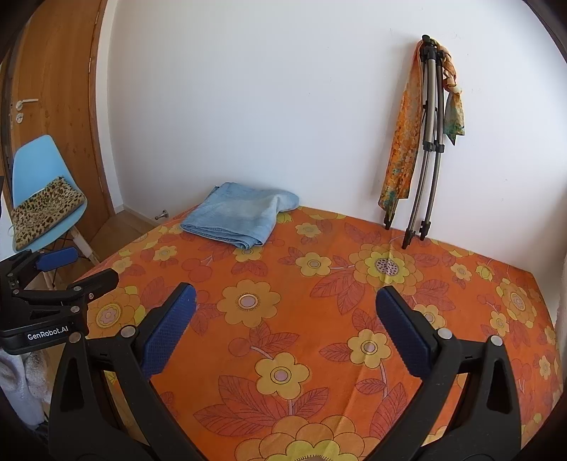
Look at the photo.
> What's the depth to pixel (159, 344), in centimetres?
The depth is 6.6 centimetres.
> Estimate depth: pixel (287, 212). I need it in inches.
About 25.5 inches from the camera.
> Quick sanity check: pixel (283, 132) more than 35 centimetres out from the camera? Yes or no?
Yes.
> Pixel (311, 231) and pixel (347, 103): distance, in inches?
They're about 13.7 inches apart.
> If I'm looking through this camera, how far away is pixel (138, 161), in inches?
41.8 inches from the camera.
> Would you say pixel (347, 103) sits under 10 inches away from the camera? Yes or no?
No.
